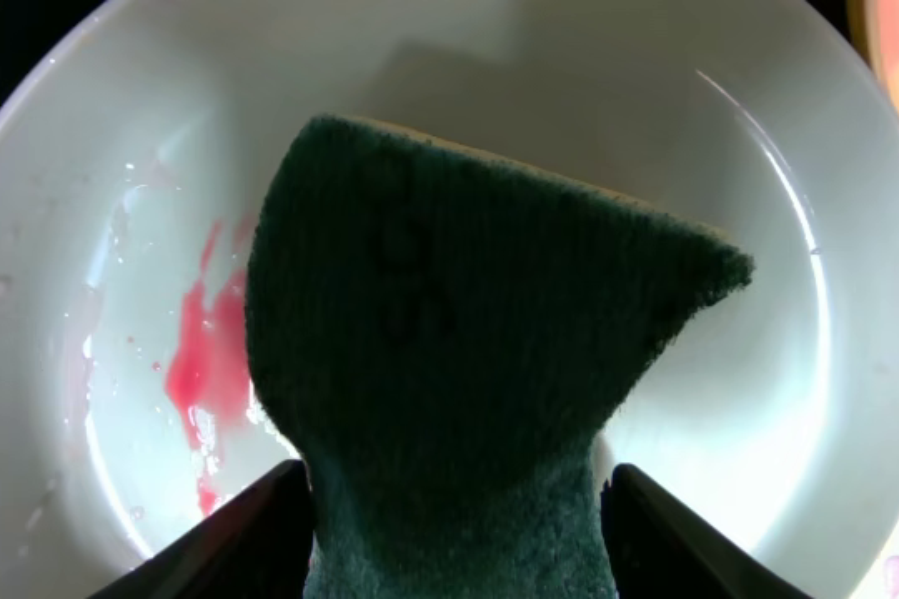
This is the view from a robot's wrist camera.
(1) How far away from the viewer does the dark green sponge at pixel column 455, row 335 sit?
Solution: 77 mm
(2) Please state the horizontal and vertical adjustment that aligns the gripper's axis with the dark green sponge at pixel column 455, row 335.
Solution: right by 0 mm and up by 34 mm
